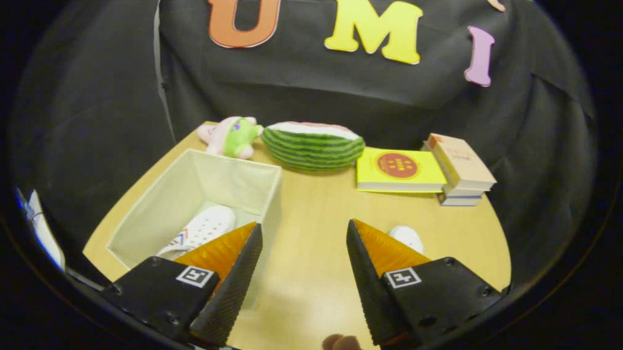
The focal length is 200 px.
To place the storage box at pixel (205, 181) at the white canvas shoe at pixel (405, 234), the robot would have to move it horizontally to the right in the image.
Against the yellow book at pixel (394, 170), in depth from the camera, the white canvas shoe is closer.
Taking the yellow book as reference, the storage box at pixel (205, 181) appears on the left side in the photo.
